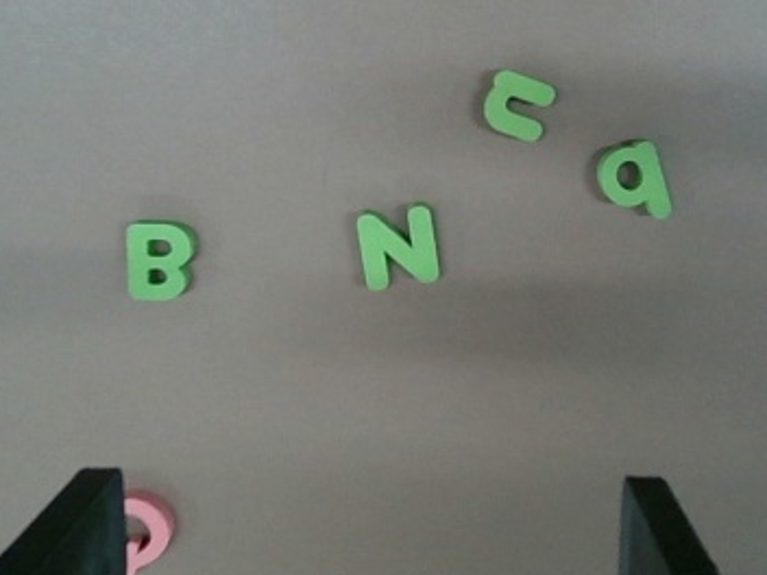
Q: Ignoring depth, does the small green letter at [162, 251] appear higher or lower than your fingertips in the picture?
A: higher
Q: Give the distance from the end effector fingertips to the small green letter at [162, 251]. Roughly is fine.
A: 20 centimeters
